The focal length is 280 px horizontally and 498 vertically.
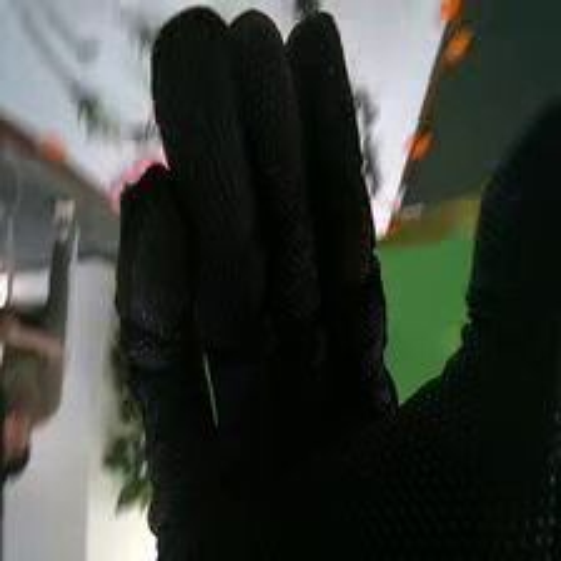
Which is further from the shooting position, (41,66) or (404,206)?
(404,206)

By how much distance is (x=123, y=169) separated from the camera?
255 millimetres

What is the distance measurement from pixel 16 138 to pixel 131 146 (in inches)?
3.17

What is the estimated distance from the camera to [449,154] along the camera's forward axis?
294 millimetres

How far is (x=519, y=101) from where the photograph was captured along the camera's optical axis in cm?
24.8

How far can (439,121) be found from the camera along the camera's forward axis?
0.25m

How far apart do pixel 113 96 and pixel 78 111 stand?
30mm

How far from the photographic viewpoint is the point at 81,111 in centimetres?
20.5

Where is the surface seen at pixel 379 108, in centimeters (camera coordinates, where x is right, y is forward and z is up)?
(8.0, 23.3, 7.9)

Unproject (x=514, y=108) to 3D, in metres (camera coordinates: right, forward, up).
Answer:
(0.210, 0.254, 0.087)

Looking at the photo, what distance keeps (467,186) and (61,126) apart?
0.42 meters

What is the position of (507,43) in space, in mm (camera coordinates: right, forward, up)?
(161, 202, 95)

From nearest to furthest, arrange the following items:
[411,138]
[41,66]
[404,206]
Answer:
[41,66] < [411,138] < [404,206]

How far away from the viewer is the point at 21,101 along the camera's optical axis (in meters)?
0.19

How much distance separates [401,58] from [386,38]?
0.02 metres

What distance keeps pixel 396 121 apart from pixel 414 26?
6.9cm

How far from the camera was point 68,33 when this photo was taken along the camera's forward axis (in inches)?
6.46

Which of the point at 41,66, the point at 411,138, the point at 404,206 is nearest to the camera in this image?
the point at 41,66

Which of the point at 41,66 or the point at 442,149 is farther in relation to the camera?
the point at 442,149

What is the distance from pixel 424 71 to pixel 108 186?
28.4cm

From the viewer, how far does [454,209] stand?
1.305 feet

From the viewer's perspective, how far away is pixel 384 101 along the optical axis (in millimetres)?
228

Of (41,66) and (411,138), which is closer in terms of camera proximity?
(41,66)
